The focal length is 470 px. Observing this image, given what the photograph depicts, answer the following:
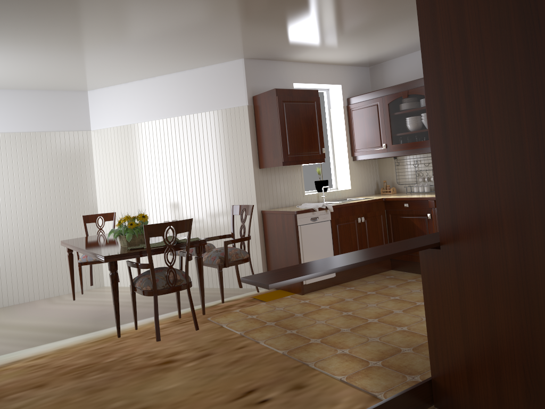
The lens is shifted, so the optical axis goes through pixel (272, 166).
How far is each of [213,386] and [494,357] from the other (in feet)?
5.08

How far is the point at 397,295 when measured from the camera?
422 cm

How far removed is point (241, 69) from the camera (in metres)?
5.03

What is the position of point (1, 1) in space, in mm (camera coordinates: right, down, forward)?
(-1730, -1057, 3007)

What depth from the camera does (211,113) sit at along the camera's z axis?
17.0ft

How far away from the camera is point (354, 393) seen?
2.48 meters

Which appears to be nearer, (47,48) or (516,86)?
(516,86)

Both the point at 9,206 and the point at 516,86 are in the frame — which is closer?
the point at 516,86

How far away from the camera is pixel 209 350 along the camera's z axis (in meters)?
3.30

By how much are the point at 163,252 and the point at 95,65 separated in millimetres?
2459

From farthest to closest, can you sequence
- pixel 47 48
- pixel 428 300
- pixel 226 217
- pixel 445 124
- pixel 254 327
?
pixel 226 217
pixel 47 48
pixel 254 327
pixel 428 300
pixel 445 124

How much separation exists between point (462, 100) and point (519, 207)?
1.65 feet

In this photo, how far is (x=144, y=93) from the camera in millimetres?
5557

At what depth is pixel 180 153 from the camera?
5357 millimetres

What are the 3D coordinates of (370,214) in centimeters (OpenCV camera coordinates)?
(106, 51, 509)

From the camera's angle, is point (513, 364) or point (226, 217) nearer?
point (513, 364)

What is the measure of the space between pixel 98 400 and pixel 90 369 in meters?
0.53

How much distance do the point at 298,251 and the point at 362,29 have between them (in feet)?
7.12

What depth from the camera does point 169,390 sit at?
8.93ft

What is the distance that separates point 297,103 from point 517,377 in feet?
11.0

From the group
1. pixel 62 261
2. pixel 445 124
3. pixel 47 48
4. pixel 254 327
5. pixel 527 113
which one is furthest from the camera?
pixel 62 261

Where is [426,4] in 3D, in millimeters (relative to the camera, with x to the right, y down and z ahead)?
(697, -737, 2136)

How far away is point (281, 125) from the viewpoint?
4.67 metres
